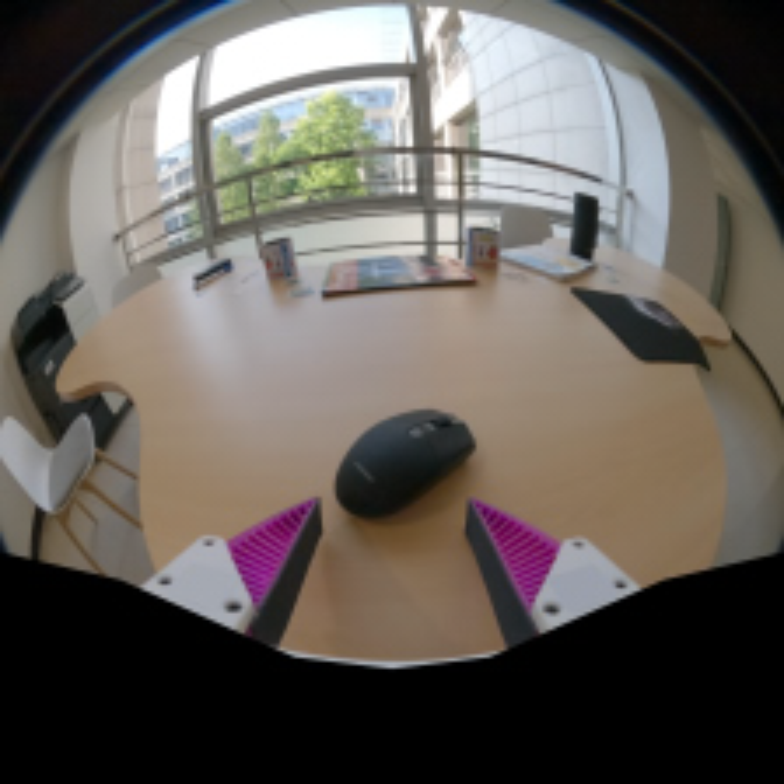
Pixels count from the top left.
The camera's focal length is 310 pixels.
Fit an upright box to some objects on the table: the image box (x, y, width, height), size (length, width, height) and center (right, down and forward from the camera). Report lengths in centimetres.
- black computer mouse: [336, 410, 140, 108], [10.3, 5.2, 3.9], [0.8, 4.9, 21.0] cm

